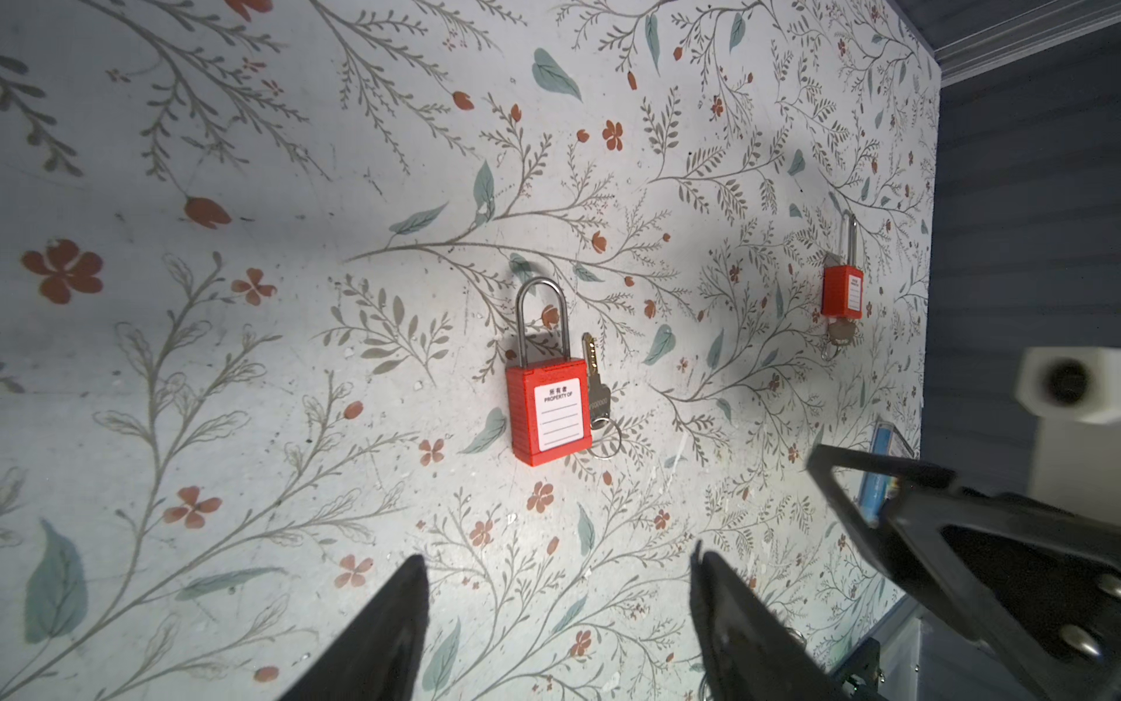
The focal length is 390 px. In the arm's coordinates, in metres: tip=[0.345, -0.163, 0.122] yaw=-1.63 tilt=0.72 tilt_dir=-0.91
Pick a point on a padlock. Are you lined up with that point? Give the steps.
Padlock: at (546, 388)
Going straight down, the gripper lands at: (430, 466)
Offset right in the picture ≈ 0.051 m
Offset up in the picture ≈ 0.033 m
Picture right, in the arm's axes = (cos(yaw), sin(yaw)) = (cos(-1.63), sin(-1.63)) = (-0.059, -0.998)
Picture up, in the arm's axes = (-sin(yaw), cos(yaw)) = (0.998, -0.059)
Move = offset right × picture right + offset up × picture up = 0.051 × (-0.059, -0.998) + 0.033 × (0.998, -0.059) = (0.030, -0.053) m
Goal = tip + move = (0.345, -0.163) + (0.030, -0.053) = (0.375, -0.216) m
Distance to move = √(0.030² + (-0.053)²) = 0.061 m
Lined up (within 0.02 m)? 0.061 ≥ 0.02, so no
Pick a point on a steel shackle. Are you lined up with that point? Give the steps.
Steel shackle: at (535, 281)
Going straight down, the gripper lands at: (430, 466)
Offset right in the picture ≈ 0.048 m
Offset up in the picture ≈ 0.082 m
Picture right, in the arm's axes = (cos(yaw), sin(yaw)) = (cos(-1.63), sin(-1.63)) = (-0.059, -0.998)
Picture up, in the arm's axes = (-sin(yaw), cos(yaw)) = (0.998, -0.059)
Move = offset right × picture right + offset up × picture up = 0.048 × (-0.059, -0.998) + 0.082 × (0.998, -0.059) = (0.079, -0.053) m
Goal = tip + move = (0.345, -0.163) + (0.079, -0.053) = (0.424, -0.216) m
Distance to move = √(0.079² + (-0.053)²) = 0.095 m
Lined up (within 0.02 m)? 0.095 ≥ 0.02, so no
